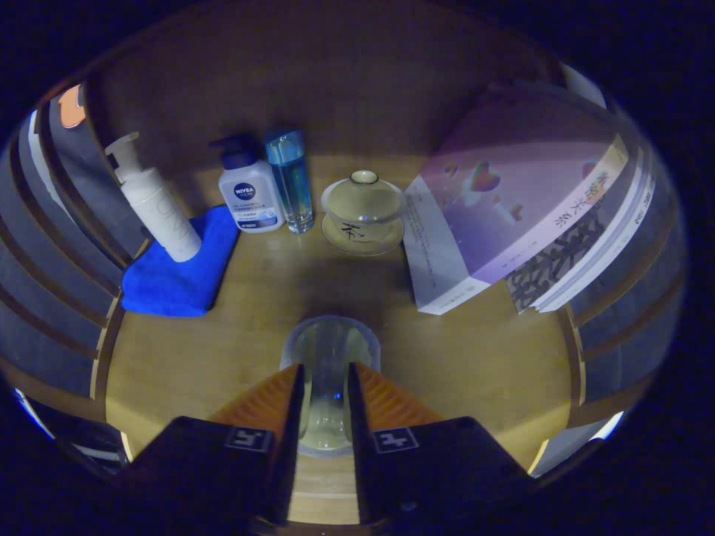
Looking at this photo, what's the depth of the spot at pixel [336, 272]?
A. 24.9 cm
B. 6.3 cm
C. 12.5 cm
A. 24.9 cm
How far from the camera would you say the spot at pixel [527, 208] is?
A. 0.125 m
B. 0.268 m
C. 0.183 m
A. 0.125 m
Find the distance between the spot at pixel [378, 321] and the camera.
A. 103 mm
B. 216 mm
B. 216 mm
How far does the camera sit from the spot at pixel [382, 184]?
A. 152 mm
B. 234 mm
B. 234 mm
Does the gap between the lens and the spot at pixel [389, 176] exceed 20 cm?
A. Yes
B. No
A. Yes
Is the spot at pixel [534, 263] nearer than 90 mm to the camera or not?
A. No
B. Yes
A. No
